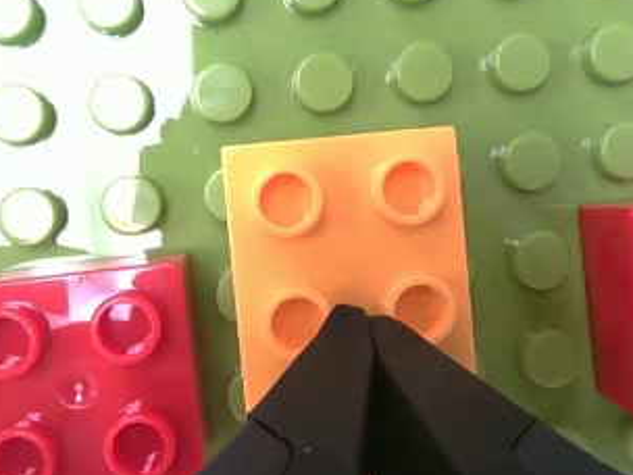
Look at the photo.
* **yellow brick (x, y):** (348, 215)
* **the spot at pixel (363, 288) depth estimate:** 103 mm.
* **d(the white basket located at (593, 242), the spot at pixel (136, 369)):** White basket not visible.
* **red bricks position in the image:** (78, 376)
